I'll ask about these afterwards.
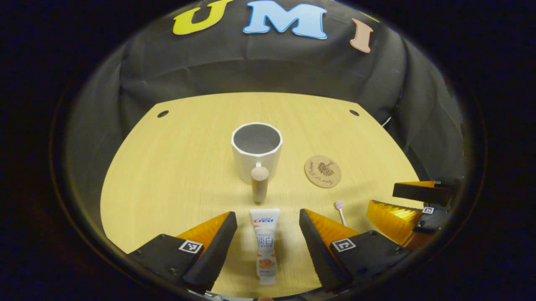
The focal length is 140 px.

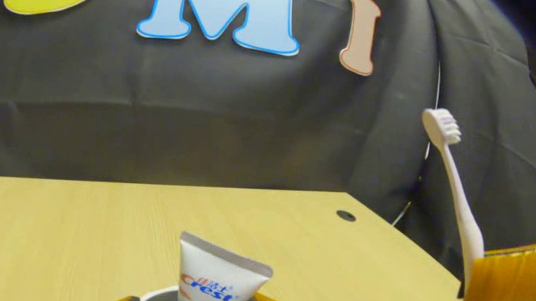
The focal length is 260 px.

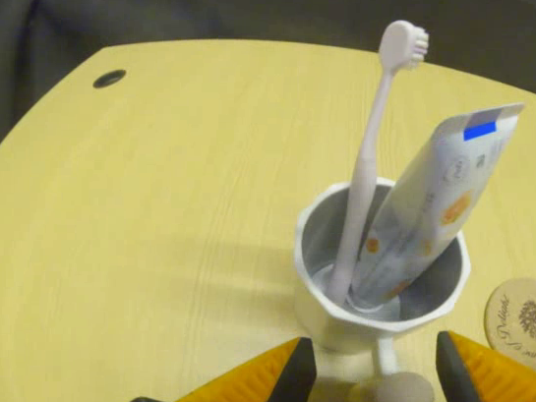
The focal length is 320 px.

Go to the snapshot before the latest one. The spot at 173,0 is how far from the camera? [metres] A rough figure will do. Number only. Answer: 0.45
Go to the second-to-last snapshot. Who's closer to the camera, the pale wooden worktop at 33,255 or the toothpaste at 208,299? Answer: toothpaste
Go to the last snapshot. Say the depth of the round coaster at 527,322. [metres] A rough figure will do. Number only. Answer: 0.18
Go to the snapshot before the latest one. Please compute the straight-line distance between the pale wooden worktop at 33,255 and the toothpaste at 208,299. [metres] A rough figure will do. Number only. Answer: 0.28
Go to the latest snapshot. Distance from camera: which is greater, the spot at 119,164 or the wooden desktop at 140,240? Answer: spot at 119,164
